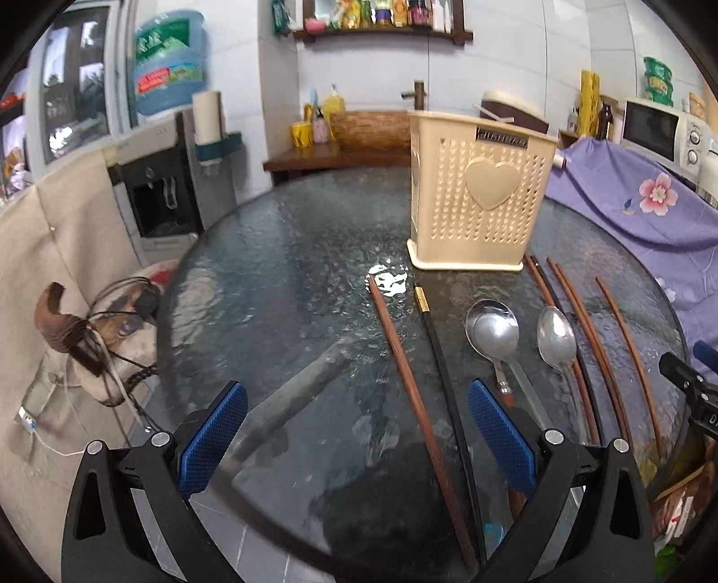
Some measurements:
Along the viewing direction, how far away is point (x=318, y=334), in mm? 218 mm.
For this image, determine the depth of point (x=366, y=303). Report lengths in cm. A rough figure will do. 25 cm.
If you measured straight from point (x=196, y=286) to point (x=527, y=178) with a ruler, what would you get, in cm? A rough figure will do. 37 cm.
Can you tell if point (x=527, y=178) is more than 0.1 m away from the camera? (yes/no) Yes.
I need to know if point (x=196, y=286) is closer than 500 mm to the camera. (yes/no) Yes.
